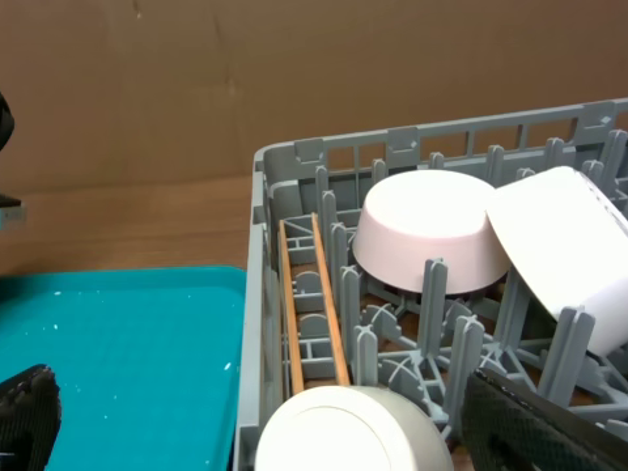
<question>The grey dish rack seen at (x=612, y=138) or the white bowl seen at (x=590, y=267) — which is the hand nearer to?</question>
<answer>The nearer one: the white bowl.</answer>
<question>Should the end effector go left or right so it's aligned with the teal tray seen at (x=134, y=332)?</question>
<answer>From what I can see, left.</answer>
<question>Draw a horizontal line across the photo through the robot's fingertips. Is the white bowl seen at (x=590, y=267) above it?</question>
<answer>Yes.</answer>
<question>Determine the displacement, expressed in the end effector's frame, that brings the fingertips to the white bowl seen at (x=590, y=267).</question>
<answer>The gripper should go 0.168 metres right, 0.033 metres down and 0.117 metres forward.</answer>
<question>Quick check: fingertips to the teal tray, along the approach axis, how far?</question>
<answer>Something like 0.227 metres.</answer>
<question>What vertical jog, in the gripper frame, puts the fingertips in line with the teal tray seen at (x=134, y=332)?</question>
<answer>The TCP, moving up or down in the gripper's frame to center on the teal tray seen at (x=134, y=332), needs to go 0.160 metres down.</answer>
